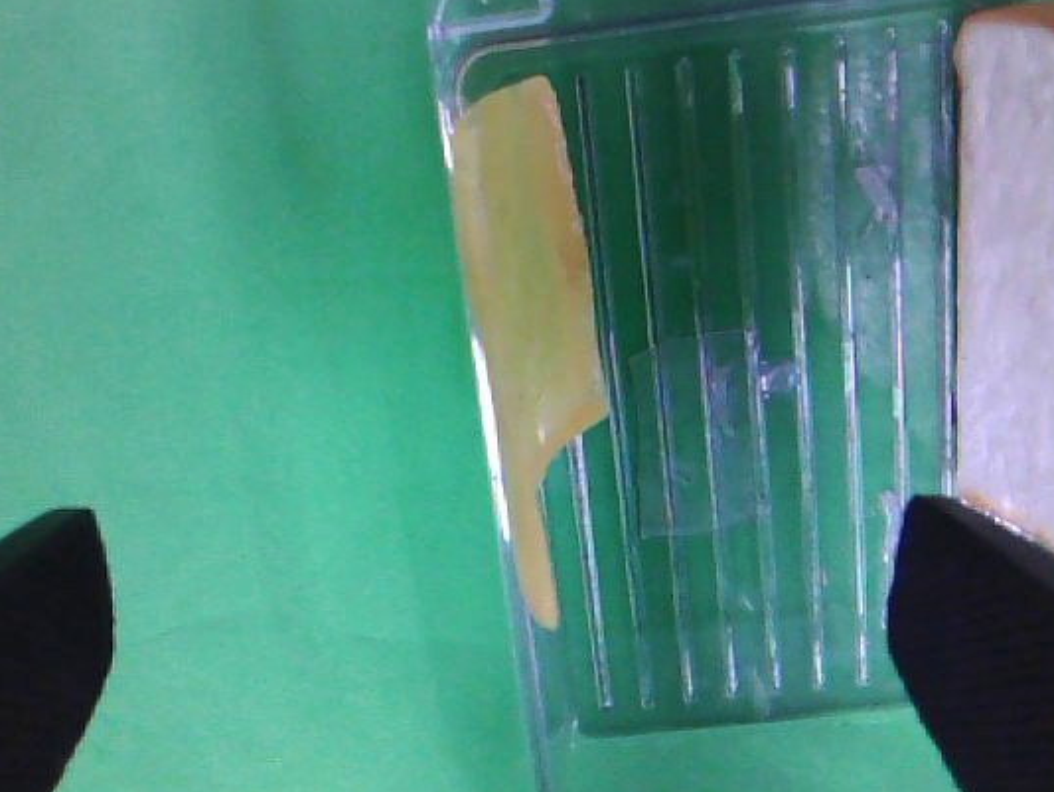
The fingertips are 4 in off the table.
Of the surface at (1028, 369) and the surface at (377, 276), the surface at (1028, 369) is higher.
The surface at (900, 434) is 0 in above the table.
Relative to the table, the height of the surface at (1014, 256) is 1 in.
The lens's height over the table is 9 in.
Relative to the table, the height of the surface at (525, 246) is 1 in.
